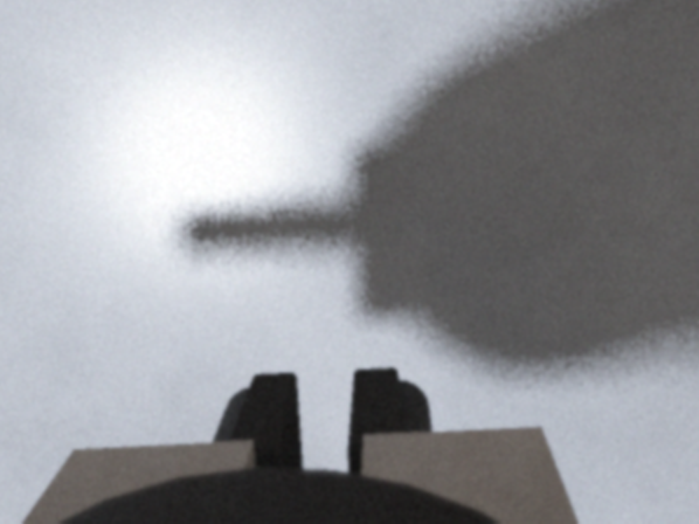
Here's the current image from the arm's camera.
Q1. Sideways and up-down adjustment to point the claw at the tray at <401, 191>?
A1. Correction is 1.1 centimetres to the right and 2.2 centimetres up.

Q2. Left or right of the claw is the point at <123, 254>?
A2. The answer is left.

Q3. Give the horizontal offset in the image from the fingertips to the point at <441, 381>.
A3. 2.1 centimetres to the right, roughly.

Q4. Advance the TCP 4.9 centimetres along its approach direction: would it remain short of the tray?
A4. yes

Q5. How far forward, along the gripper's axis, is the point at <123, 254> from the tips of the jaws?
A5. Roughly 9.1 centimetres ahead of the tips.

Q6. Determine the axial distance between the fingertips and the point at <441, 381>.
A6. 9.1 centimetres from the fingertips.

